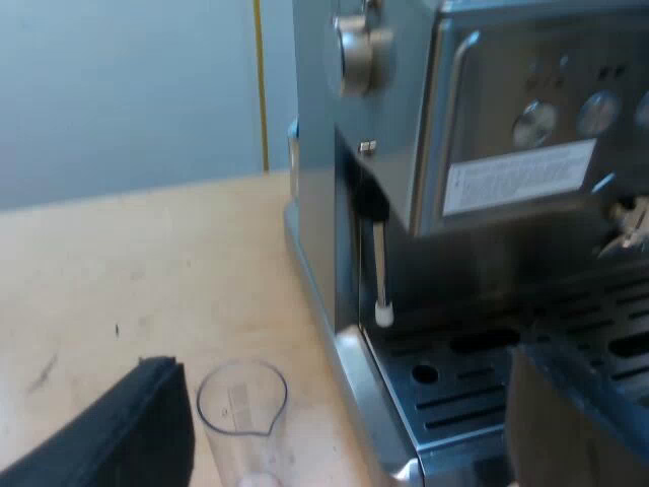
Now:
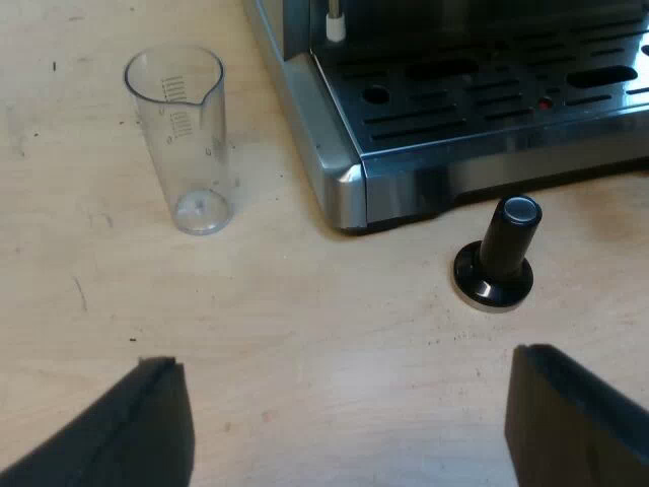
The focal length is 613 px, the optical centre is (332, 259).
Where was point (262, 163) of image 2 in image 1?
[314, 433]
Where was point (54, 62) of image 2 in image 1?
[116, 324]
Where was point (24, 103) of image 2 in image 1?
[88, 374]
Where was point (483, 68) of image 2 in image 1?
[525, 338]
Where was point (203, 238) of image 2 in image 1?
out of view
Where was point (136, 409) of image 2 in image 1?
on the gripper
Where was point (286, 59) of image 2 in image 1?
[337, 333]
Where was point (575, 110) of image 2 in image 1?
[622, 385]
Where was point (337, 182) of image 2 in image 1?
[395, 479]
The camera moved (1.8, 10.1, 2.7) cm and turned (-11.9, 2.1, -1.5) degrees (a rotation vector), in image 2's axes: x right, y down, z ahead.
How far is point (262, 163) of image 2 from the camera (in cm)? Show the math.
Match in image 1: (314, 433)
Lens distortion: small
Without the rotation = (314, 433) rotated by (11.9, -2.1, 1.5) degrees = (290, 301)
Parallax in y = 301 − 163 = 138 px
Pixels from centre = 301 − 259 = 42 px
Depth = (focal length × move down − pixels from centre × move ahead) / parallax = (613 × 10.1 − 42 × 2.7) / 138 = (6191.3 − 113.4) / 138 = 6077.9 / 138 = 44.0 cm
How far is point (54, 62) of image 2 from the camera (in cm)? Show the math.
Match in image 1: (116, 324)
Lens distortion: small
Without the rotation = (116, 324) rotated by (11.9, -2.1, 1.5) degrees = (90, 190)
Parallax in y = 190 − 62 = 128 px
Pixels from centre = 190 − 259 = -69 px
Depth = (focal length × move down − pixels from centre × move ahead) / parallax = (613 × 10.1 − (-69) × 2.7) / 128 = (6191.3 − (-186.3)) / 128 = 6377.6 / 128 = 49.8 cm
